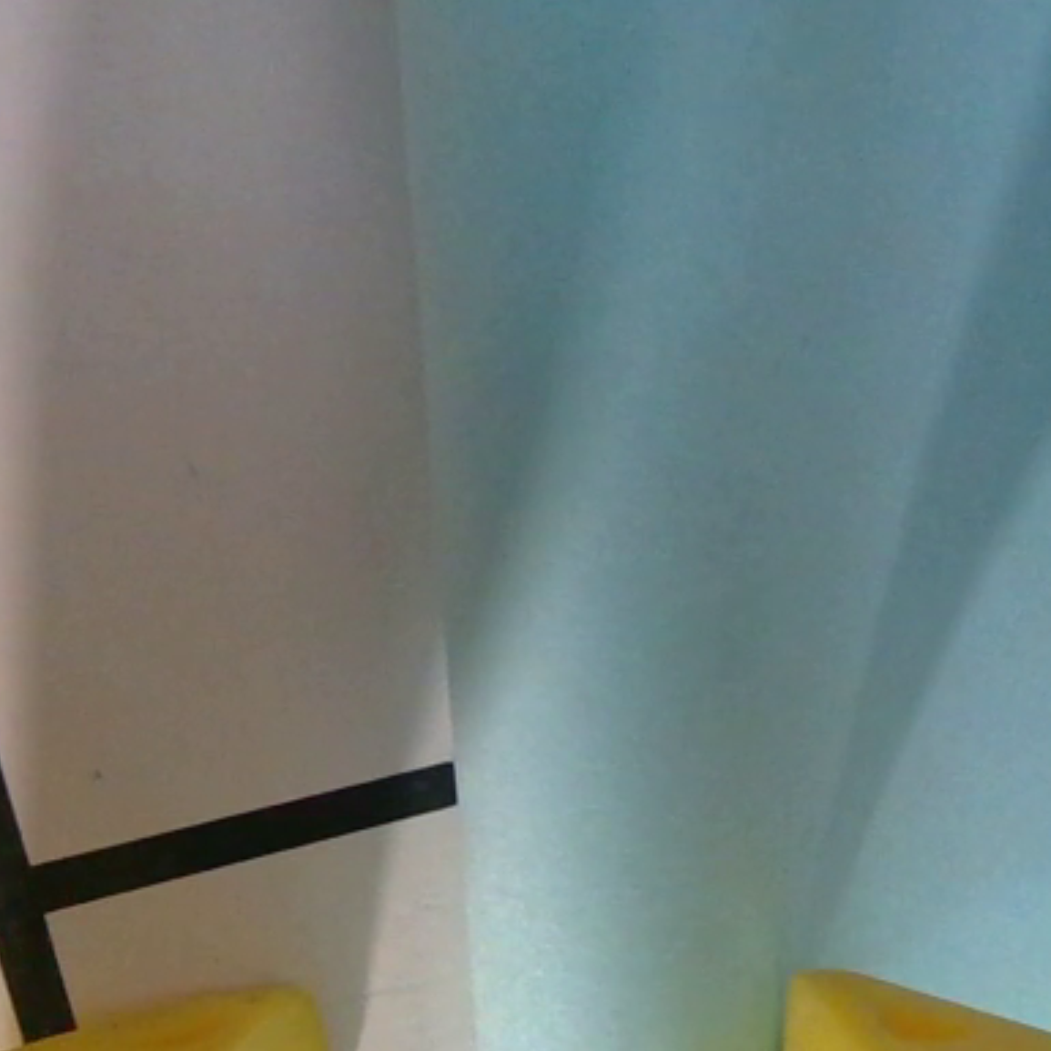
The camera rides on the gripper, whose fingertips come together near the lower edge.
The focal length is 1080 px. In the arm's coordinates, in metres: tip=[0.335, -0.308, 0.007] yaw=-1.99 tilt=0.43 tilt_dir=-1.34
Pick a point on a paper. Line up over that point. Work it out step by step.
Paper: pixel (825, 457)
Going straight down, the gripper lands at: (525, 1004)
Offset right in the image ≈ 0.028 m
Offset up in the image ≈ 0.048 m
Image right, in the arm's axes = (cos(yaw), sin(yaw)) = (cos(-1.99), sin(-1.99)) = (-0.407, -0.913)
Image up, in the arm's axes = (-sin(yaw), cos(yaw)) = (0.913, -0.407)
Move = offset right × image right + offset up × image up = 0.028 × (-0.407, -0.913) + 0.048 × (0.913, -0.407) = (0.032, -0.045) m
New position = tip + move = (0.335, -0.308) + (0.032, -0.045) = (0.367, -0.353) m
Distance to move = √(0.032² + (-0.045)²) = 0.055 m
Lined up already (within 0.02 m)? 0.055 ≥ 0.02, so no
